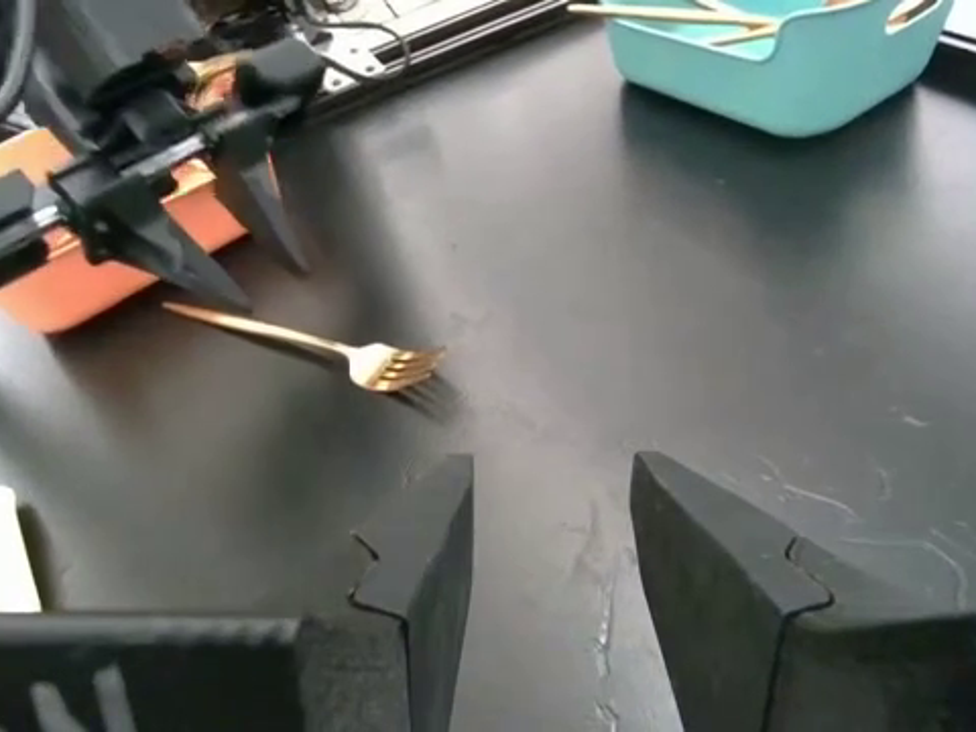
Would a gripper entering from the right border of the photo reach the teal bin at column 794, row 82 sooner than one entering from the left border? yes
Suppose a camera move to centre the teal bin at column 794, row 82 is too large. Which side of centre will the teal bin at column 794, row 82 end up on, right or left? left
